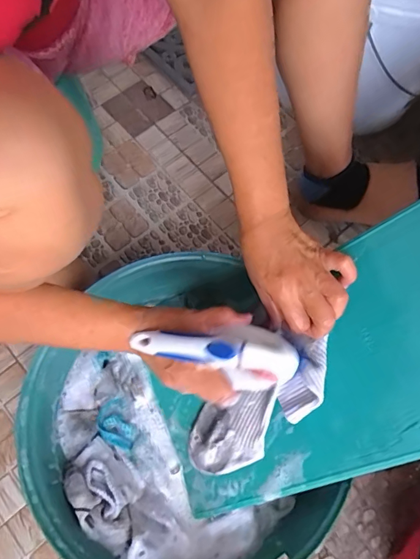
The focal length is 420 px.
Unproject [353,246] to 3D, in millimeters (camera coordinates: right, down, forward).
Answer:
(141, -33, 415)

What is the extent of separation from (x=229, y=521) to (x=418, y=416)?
0.253m

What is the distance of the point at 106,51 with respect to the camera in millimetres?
458

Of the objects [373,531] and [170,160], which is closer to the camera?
[373,531]

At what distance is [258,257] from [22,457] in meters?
0.320

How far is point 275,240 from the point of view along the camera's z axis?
39.9 cm

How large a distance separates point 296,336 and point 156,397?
0.726 feet

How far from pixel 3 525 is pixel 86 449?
0.146 meters

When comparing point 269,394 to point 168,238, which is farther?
point 168,238

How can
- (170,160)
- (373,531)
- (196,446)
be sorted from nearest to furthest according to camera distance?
(196,446)
(373,531)
(170,160)

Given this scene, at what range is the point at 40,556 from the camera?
20.01 inches

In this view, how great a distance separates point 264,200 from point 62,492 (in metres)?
0.384

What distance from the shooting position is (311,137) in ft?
1.823

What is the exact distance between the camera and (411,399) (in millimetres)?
362

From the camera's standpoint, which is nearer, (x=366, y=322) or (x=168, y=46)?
(x=366, y=322)

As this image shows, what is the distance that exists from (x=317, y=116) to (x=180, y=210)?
0.261 m

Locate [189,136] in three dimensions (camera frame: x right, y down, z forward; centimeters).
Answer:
(-3.6, -25.2, 73.9)

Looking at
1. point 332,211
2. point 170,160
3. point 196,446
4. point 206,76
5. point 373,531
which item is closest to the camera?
point 206,76

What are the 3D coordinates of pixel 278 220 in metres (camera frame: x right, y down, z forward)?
(0.066, -0.057, 0.404)

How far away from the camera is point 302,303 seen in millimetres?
394

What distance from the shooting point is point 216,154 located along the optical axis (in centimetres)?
73.3

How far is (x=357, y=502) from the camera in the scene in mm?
545

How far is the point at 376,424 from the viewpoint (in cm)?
37.5
